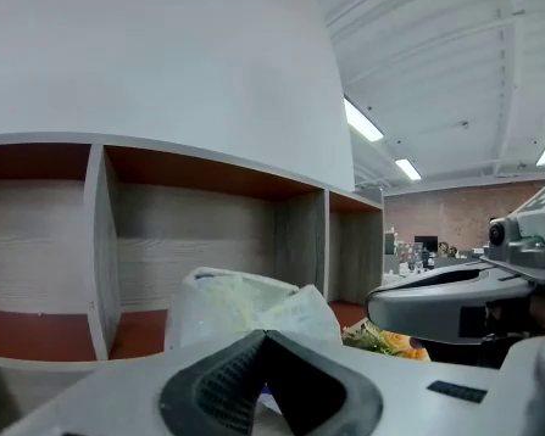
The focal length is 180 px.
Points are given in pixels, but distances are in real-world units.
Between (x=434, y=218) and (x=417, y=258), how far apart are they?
2.676m

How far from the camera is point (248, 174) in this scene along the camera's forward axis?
0.238 m

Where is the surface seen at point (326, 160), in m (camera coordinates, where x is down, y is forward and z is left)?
(-0.172, 0.530, -0.157)

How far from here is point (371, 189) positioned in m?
0.472

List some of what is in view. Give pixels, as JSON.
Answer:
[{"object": "pack", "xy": [239, 301]}]

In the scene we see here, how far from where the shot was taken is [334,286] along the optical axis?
505 mm

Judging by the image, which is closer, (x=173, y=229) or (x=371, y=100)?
(x=173, y=229)

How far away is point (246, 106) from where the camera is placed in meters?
0.378

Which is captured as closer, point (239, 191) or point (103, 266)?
point (103, 266)

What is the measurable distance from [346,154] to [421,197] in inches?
190.78

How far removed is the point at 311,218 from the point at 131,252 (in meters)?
0.296

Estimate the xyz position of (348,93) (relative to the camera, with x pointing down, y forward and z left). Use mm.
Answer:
(-1485, 1926, -885)

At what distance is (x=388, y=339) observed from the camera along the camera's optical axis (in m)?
0.222

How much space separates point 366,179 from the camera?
4007 millimetres

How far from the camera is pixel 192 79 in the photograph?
30.7 cm

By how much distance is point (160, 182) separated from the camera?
0.821 ft

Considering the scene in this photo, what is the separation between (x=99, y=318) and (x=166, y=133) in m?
0.285

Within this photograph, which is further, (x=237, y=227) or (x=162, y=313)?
(x=237, y=227)
